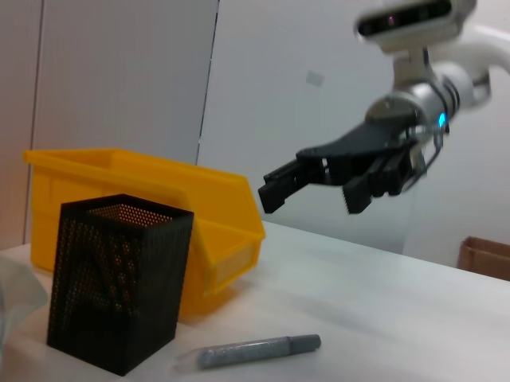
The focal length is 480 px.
How wide does the hand have to open to take the glue seen at (250, 350)?
Answer:
About 1.6 centimeters
checking depth order, the glue seen at (250, 350) or the pen holder seen at (119, 278) nearer the camera?
Answer:
The pen holder
What's the 3D distance the yellow bin seen at (159, 183) to the pen holder seen at (119, 278)?
Answer:
About 11.5 centimeters
Estimate how far from the lens the yellow bin seen at (159, 183) is.
Answer:
About 42.9 centimeters
